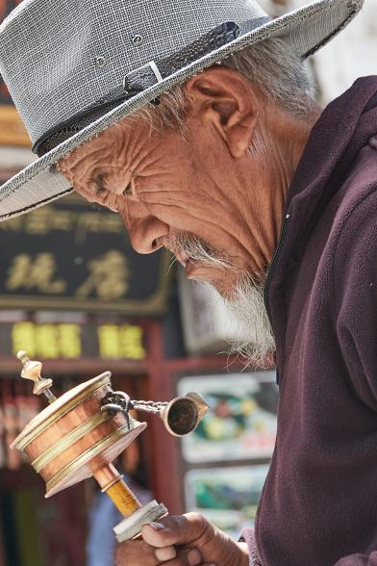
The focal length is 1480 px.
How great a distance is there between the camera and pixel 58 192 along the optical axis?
2125 millimetres

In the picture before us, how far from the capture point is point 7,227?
21.0ft

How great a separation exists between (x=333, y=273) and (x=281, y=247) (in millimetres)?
129

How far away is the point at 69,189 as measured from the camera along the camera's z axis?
212cm

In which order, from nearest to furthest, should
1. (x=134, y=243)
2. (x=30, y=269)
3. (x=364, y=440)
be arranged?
(x=364, y=440) < (x=134, y=243) < (x=30, y=269)

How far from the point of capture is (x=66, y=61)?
6.06 feet

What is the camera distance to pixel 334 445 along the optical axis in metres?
1.63

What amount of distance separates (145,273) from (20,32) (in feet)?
15.9

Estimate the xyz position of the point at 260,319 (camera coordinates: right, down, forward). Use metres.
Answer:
(0.09, 0.05, 1.93)

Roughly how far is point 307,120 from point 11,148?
15.7 ft

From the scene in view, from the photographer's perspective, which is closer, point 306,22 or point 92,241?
point 306,22

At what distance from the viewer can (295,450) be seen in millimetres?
1658

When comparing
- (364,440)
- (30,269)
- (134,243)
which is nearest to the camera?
(364,440)

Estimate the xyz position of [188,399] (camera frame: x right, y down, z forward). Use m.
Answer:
(0.00, 0.16, 2.08)

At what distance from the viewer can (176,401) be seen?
2.05 meters

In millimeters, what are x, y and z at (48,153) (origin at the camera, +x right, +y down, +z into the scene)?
(-174, -161, 1842)

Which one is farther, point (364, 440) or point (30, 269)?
point (30, 269)

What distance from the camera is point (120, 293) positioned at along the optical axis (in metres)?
6.72

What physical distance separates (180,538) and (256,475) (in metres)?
4.84

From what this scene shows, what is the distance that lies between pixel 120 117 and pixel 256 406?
520 cm

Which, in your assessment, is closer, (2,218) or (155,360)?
(2,218)

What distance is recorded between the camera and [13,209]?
2.15 m

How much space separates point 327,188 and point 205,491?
513 cm
